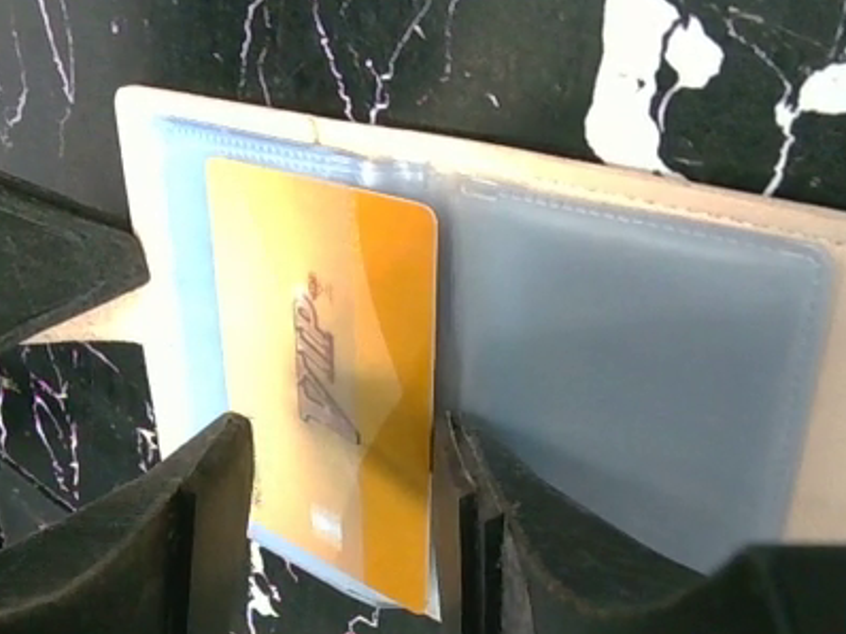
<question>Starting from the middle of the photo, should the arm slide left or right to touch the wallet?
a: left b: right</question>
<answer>b: right</answer>
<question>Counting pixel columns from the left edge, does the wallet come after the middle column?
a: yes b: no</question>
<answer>a: yes</answer>
